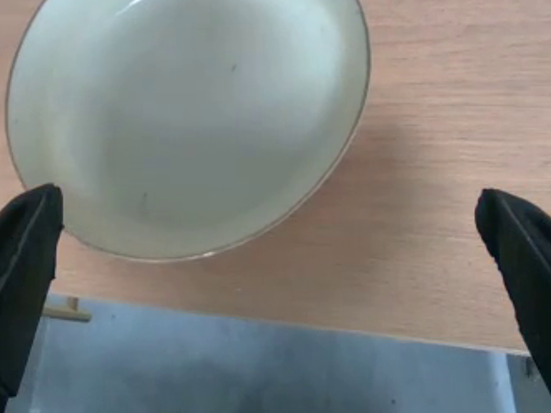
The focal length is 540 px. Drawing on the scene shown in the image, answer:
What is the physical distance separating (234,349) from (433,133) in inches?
31.81

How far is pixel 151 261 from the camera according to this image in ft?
0.662

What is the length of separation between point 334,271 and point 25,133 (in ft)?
0.446

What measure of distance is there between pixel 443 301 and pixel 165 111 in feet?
0.436

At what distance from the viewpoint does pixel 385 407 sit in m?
0.893

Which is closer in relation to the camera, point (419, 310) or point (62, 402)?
point (419, 310)

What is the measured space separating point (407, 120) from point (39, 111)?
151 millimetres

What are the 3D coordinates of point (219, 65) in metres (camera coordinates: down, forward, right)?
(-0.060, 0.233, -0.024)

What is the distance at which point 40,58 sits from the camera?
0.745ft

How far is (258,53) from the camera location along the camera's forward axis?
23.2 cm

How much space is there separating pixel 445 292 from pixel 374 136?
64mm

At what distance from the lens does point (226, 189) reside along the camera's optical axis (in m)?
0.215

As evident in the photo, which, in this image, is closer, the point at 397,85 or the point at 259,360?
the point at 397,85

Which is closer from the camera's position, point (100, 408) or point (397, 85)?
point (397, 85)

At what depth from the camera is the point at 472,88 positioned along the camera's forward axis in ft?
0.704

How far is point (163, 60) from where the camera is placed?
0.779 feet

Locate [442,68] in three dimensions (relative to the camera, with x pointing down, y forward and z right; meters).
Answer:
(-0.054, 0.219, 0.065)

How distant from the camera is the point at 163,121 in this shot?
0.748 ft

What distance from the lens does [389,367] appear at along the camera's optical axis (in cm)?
90.5

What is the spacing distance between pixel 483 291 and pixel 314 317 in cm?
5.8

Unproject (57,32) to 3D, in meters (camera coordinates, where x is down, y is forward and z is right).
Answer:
(-0.076, 0.231, -0.095)
